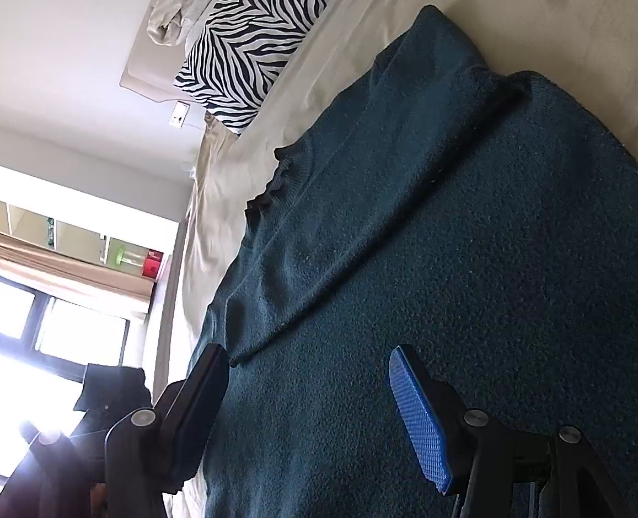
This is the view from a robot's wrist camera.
Query: Estimate the distance from the camera to the sweater at pixel (453, 294). I need it in inches.
Result: approximately 6.6 inches
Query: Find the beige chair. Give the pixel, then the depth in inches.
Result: can't see any beige chair
